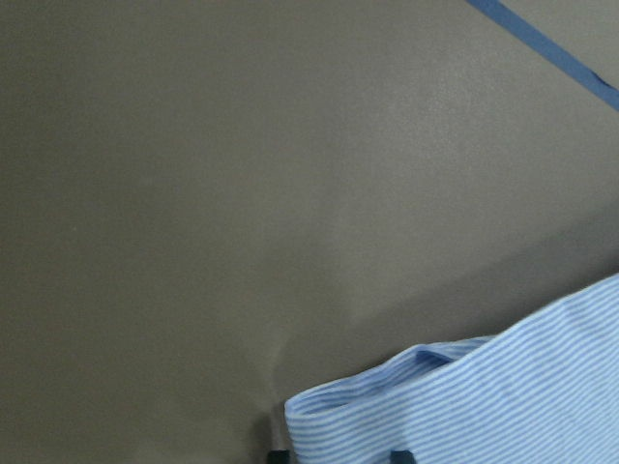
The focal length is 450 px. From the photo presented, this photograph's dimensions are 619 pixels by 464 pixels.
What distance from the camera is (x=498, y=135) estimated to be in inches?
7.73

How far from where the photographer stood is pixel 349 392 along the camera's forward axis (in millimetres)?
173

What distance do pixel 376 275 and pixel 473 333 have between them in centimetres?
5.4

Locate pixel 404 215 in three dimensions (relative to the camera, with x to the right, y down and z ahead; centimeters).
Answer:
(3.8, -0.8, 18.1)

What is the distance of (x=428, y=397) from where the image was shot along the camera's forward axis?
0.173 metres

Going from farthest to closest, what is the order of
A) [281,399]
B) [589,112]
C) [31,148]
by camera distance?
[589,112] > [281,399] > [31,148]

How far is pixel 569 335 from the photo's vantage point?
19.5 cm

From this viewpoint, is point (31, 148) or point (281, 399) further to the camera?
point (281, 399)

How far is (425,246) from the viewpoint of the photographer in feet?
0.608

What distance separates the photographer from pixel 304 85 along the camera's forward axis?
0.560 feet

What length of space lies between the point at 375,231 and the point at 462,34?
0.320 ft

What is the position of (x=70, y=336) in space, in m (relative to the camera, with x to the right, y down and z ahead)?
(-0.079, 0.034, 0.148)

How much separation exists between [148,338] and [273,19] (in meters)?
0.125

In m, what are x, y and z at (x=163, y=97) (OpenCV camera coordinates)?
(-0.051, -0.048, 0.156)

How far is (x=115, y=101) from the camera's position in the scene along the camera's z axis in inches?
6.07

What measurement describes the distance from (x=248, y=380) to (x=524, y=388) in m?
0.114

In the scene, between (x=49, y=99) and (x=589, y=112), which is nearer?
(x=49, y=99)

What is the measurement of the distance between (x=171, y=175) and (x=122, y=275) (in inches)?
1.51

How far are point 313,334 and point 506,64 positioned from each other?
0.147m

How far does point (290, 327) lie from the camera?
0.166m

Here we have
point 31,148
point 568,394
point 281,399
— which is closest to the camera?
point 31,148

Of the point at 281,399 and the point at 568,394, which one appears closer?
the point at 281,399

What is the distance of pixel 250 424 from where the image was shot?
16.5 centimetres
